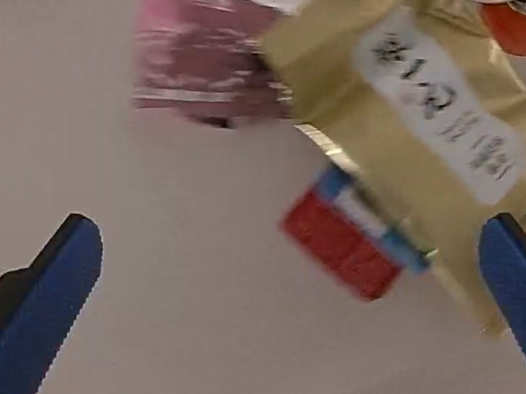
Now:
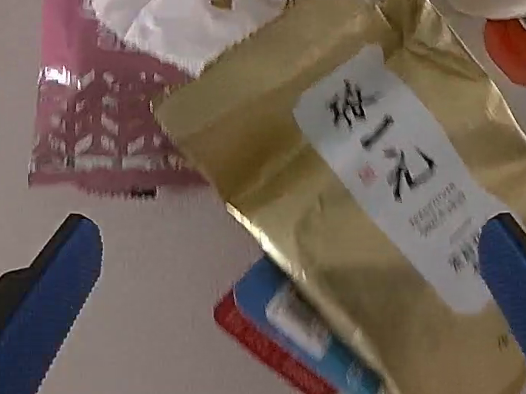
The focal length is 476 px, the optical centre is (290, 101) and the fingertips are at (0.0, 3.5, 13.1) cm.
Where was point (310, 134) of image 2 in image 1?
[362, 70]
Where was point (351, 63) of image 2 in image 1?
[390, 19]
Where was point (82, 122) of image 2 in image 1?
[180, 62]
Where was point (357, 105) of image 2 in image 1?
[395, 50]
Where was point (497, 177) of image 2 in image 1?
[501, 106]
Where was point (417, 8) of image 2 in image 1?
out of view
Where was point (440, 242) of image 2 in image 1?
[464, 149]
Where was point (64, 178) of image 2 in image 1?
[166, 104]
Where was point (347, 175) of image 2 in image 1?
[392, 99]
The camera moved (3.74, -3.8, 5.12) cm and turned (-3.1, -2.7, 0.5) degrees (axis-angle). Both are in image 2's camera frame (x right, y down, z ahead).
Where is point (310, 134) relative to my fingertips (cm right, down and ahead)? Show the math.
Same point in image 1: (362, 70)
Lens distortion: small
Without the rotation = (362, 70) rotated by (3.1, 2.7, -0.5) degrees = (385, 43)
Parallax in y = 43 - 134 = -91 px
Pixels from centre = 43 - 101 = -58 px
Depth = (focal length · move down - pixels from centre · move ahead) / parallax = (476 · (-3.8) - (-58) · 5.12) / (-91) = (-1808.8 - (-296.96)) / (-91) = -1511.84 / (-91) = 16.6 cm
Right of the camera = (x - centre x) · depth / focal length = (310 - 290) · 16.6 / 476 = 0.7 cm
Down from the camera = (y - centre y) · depth / focal length = (134 - 101) · 16.6 / 476 = 1.2 cm
From the fingertips = (right, down, depth) - fingertips = (0.7, 1.2, 16.6) - (0.0, 3.5, 13.1) = (0.7, -2.3, 3.5) cm
Between the fingers? no
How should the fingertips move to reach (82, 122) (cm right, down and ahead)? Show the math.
Same point in image 1: (180, 62)
Lens distortion: too large to triangulate
Depth by eye ≈ 16.1 cm
Right of the camera ≈ -7.5 cm
Down from the camera ≈ 0.8 cm
From the fingertips = (right, down, depth) - fingertips = (-7.5, 0.8, 16.1) - (0.0, 3.5, 13.1) = (-7.5, -2.7, 3.0) cm
Between the fingers? no
